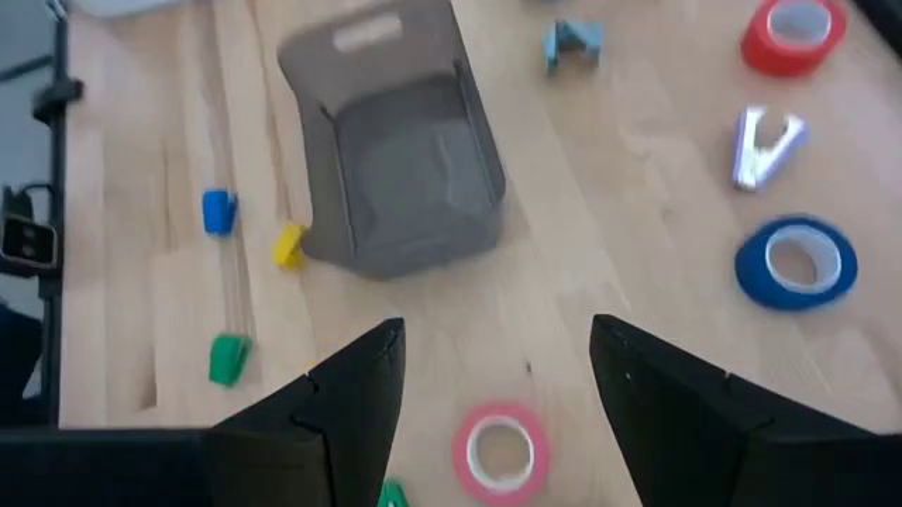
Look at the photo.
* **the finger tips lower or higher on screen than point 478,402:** higher
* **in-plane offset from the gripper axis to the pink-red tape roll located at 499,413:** right by 20 mm; down by 147 mm
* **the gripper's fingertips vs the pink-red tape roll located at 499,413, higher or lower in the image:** higher
